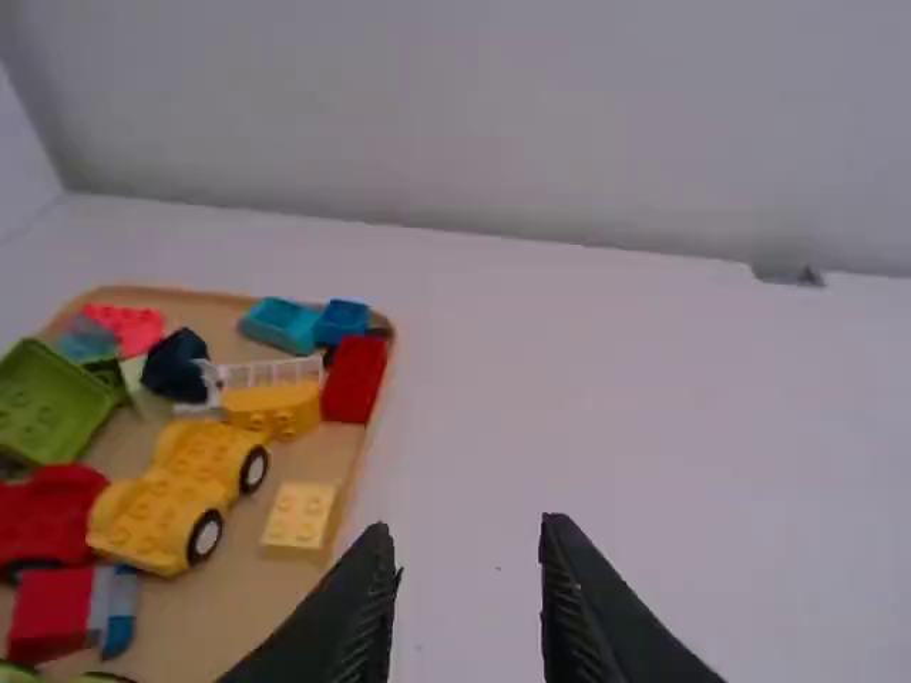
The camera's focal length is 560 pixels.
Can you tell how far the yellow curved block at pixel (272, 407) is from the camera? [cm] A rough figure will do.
35

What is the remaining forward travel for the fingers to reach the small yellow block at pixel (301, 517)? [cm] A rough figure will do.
16

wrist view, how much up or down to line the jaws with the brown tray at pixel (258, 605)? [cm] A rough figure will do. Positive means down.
+18

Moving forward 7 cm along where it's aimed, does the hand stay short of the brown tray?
yes

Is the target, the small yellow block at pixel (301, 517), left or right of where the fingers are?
left

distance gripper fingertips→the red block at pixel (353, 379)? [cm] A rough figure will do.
30

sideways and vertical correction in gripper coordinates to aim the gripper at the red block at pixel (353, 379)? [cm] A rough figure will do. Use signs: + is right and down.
[-8, +12]

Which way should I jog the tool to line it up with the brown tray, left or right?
left

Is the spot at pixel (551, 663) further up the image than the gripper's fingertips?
no

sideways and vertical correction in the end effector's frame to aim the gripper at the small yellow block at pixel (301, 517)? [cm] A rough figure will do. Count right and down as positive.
[-9, +15]

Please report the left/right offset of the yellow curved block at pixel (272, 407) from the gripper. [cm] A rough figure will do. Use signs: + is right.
-12

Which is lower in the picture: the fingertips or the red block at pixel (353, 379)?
the fingertips

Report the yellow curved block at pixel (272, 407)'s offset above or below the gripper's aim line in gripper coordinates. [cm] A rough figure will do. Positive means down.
+11

